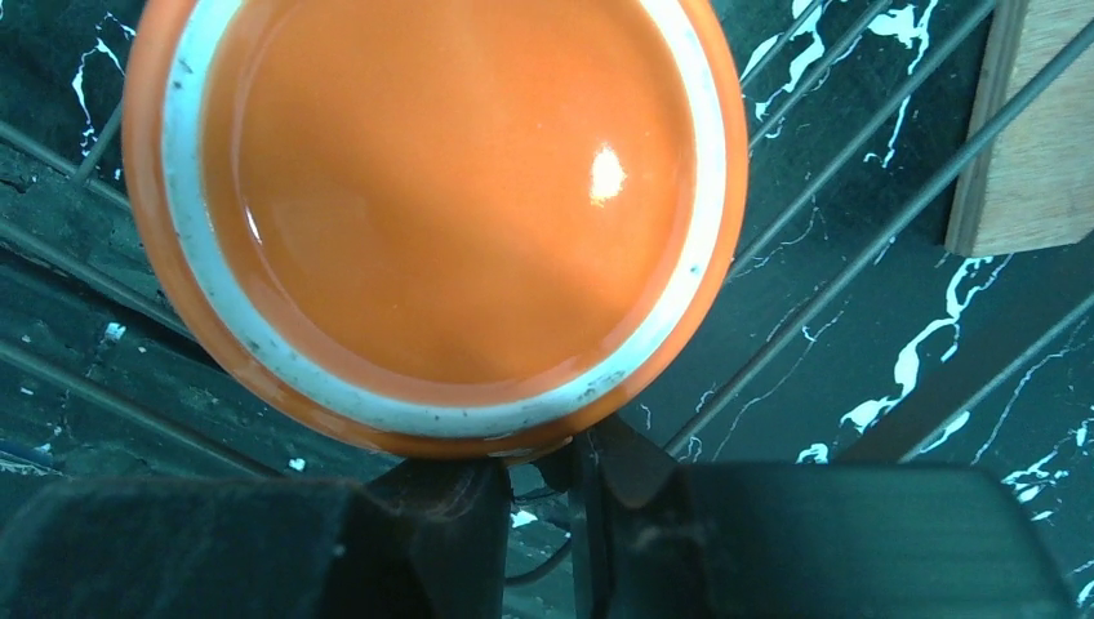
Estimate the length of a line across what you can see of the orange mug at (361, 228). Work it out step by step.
Physical size ~ 9.7 cm
Opposite edges: (138, 228), (738, 228)
Size in pixels = 738 - 138 = 600 px
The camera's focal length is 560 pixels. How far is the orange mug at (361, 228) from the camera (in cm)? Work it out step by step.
Distance = focal length * physical size / size in pixels = 560 * 9.7 / 600 = 9.1 cm
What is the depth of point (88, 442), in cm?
19.6
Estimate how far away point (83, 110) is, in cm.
15.6
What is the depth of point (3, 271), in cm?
17.1
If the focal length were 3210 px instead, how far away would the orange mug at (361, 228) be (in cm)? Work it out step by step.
Distance = focal length * physical size / size in pixels = 3210 * 9.7 / 600 = 51.9 cm
